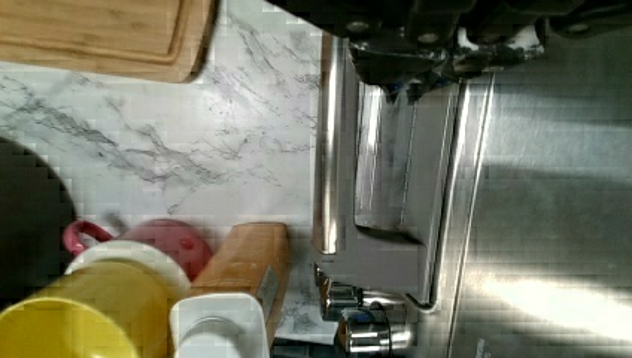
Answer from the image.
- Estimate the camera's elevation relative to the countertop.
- about 42.2 cm
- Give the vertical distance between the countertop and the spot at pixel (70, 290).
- about 14.6 cm
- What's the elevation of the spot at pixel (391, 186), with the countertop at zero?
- about 4.7 cm
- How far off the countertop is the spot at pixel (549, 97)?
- about 21.0 cm
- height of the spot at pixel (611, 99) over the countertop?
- about 21.0 cm
